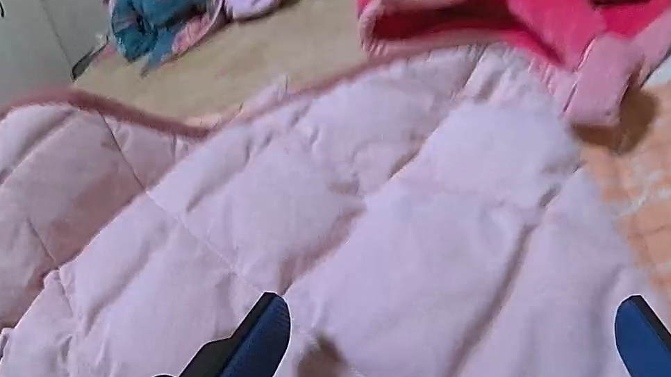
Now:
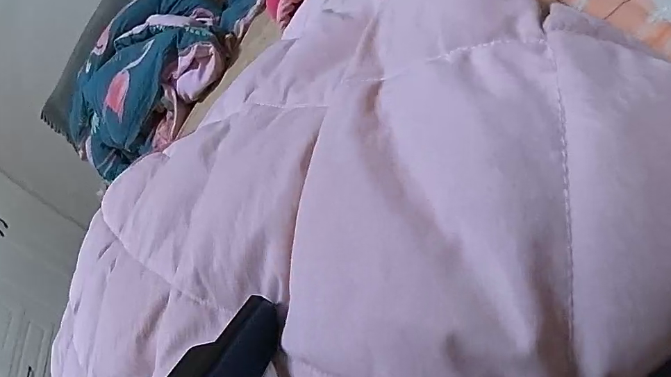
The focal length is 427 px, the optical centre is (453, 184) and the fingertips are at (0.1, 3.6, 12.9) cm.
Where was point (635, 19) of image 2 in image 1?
[668, 249]
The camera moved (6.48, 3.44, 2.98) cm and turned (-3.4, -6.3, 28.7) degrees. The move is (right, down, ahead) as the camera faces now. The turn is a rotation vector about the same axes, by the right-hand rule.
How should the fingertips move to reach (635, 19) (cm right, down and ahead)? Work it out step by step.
Same point in image 1: (668, 249)
Lens distortion: too large to triangulate
Depth by eye ~ 18.9 cm
Right of the camera ~ 9.1 cm
Down from the camera ~ -8.2 cm
From the fingertips = (right, down, depth) - fingertips = (9.1, -8.2, 18.9) - (0.1, 3.6, 12.9) = (9.0, -11.8, 6.0) cm
Would closing now pinch that exact spot? no
